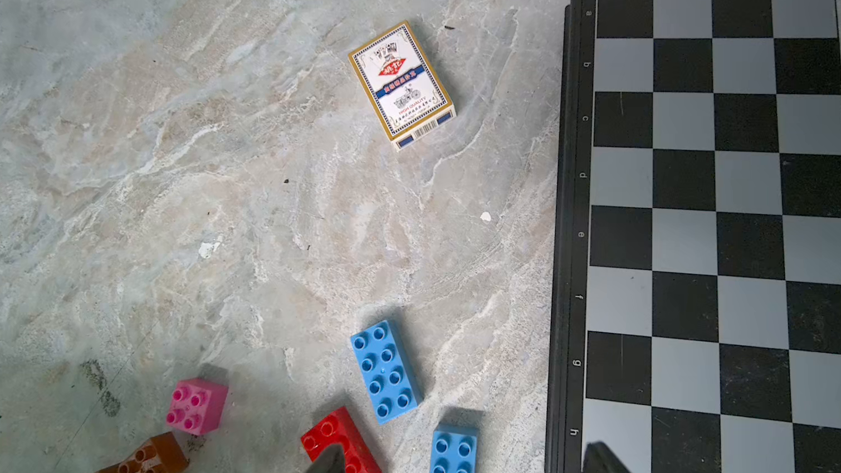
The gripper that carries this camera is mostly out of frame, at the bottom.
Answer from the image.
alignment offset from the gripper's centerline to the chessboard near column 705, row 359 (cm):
15.1 right and 7.2 down
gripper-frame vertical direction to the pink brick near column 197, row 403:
down
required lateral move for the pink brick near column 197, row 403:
left
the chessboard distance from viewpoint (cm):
23.2
